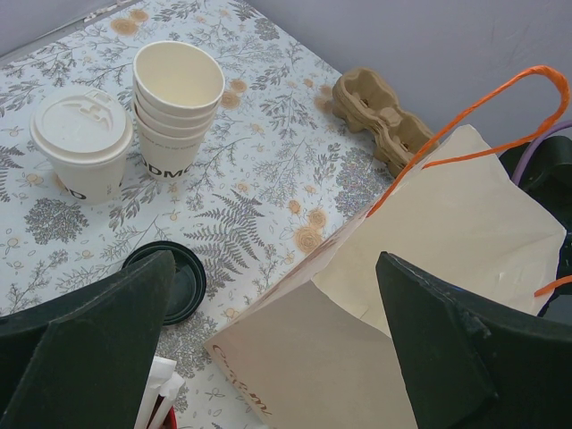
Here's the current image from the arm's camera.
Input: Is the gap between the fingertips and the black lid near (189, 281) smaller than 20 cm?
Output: no
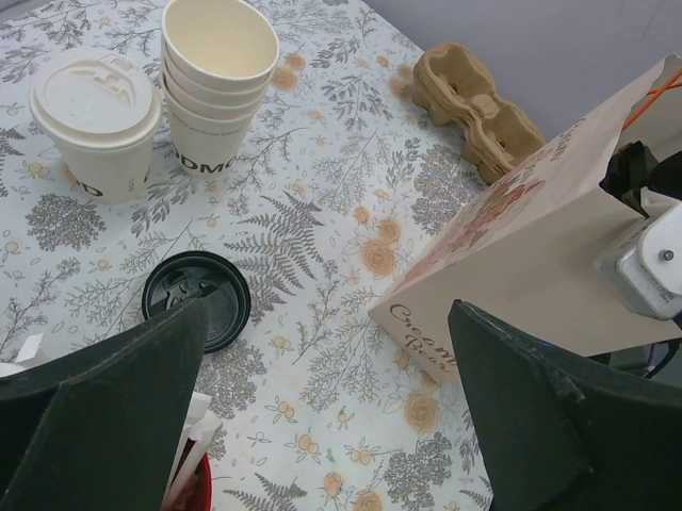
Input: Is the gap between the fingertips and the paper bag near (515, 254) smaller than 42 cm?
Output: yes
